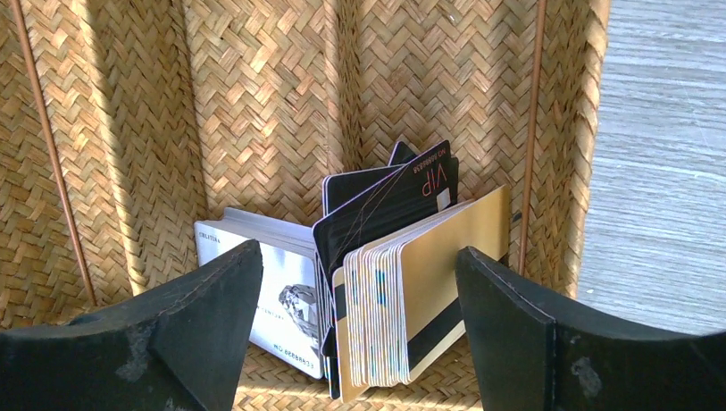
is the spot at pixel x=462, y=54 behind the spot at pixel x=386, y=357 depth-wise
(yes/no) yes
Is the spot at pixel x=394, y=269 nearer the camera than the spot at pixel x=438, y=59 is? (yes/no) yes
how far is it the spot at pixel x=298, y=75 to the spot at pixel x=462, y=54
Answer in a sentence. The estimated distance from the spot at pixel x=462, y=54 to the spot at pixel x=298, y=75 is 7.5 cm.
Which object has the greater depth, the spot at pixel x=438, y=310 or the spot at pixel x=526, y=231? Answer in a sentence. Depth comparison of the spot at pixel x=438, y=310 and the spot at pixel x=526, y=231: the farther is the spot at pixel x=526, y=231.
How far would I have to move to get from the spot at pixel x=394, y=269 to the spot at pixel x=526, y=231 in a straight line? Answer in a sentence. Measured in 3D, the distance from the spot at pixel x=394, y=269 to the spot at pixel x=526, y=231 is 8.5 cm.
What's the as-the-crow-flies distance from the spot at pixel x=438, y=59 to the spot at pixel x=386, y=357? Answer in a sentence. The segment joining the spot at pixel x=438, y=59 and the spot at pixel x=386, y=357 has a length of 12.6 cm.
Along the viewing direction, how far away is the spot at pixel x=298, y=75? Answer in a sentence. From the viewpoint of this photo, the spot at pixel x=298, y=75 is 18.1 cm away.
